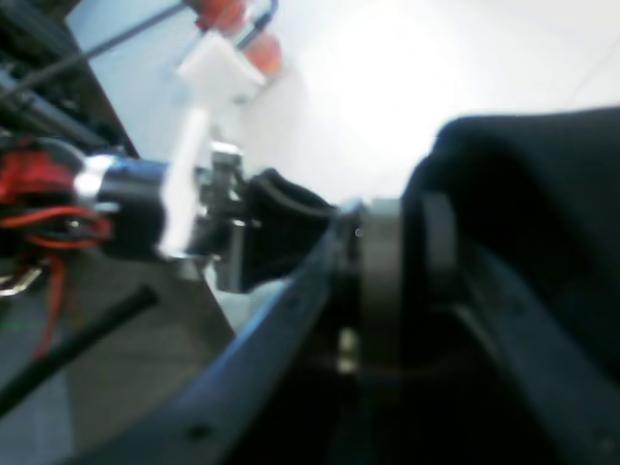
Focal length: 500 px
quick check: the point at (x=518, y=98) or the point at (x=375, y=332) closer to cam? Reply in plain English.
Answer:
Between the point at (x=518, y=98) and the point at (x=375, y=332), the one that comes first in depth is the point at (x=375, y=332).
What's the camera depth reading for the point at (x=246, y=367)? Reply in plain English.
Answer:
The scene depth at the point at (x=246, y=367) is 7.2 centimeters.
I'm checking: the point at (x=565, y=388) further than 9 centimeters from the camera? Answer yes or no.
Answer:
no
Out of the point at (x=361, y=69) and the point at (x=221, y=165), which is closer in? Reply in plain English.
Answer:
Of the point at (x=361, y=69) and the point at (x=221, y=165), the lower depth value goes to the point at (x=221, y=165).
